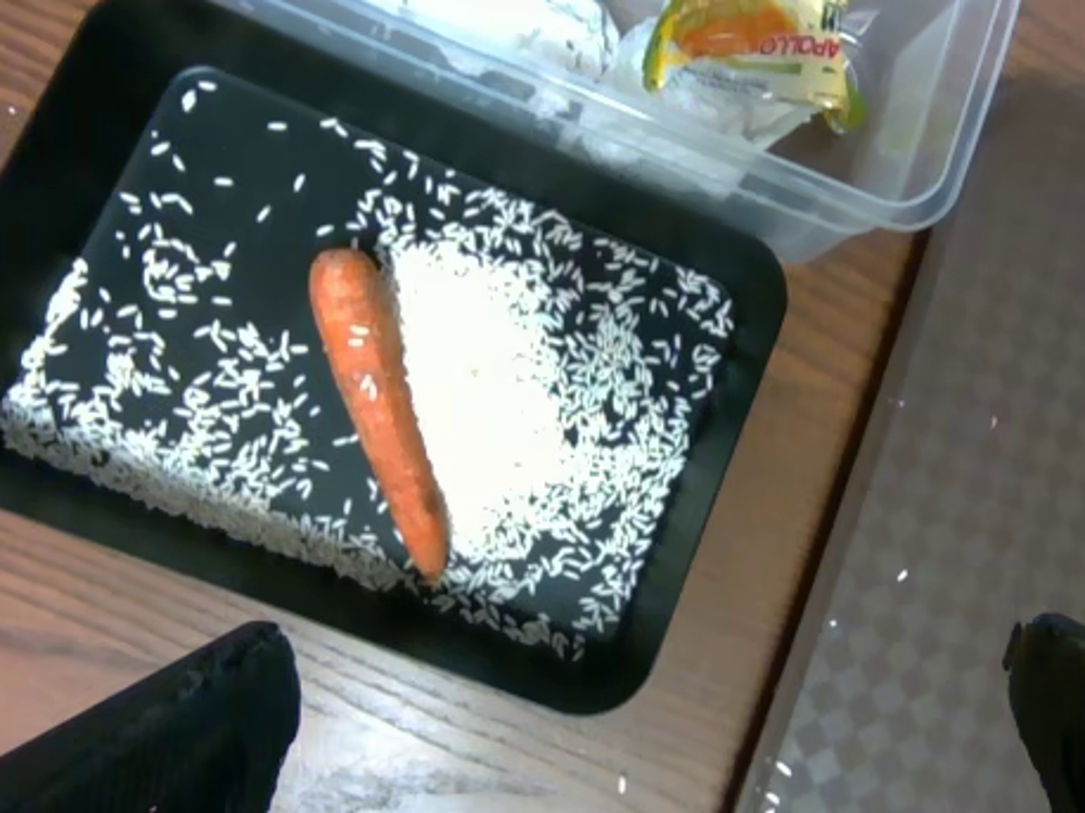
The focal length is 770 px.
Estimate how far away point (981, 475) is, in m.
0.338
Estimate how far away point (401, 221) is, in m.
0.314
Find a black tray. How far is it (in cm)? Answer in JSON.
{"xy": [155, 31], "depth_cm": 28.7}
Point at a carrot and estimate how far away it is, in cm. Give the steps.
Location: (354, 318)
Edge pixels: (339, 250), (419, 569)
Size in pixels = √((419 - 339)² + (569 - 250)²) = 329 px
True size ≈ 12.4 cm
Depth = focal length · true size / size in pixels = 770 · 12.4 / 329 = 29.0 cm
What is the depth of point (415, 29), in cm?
23.3
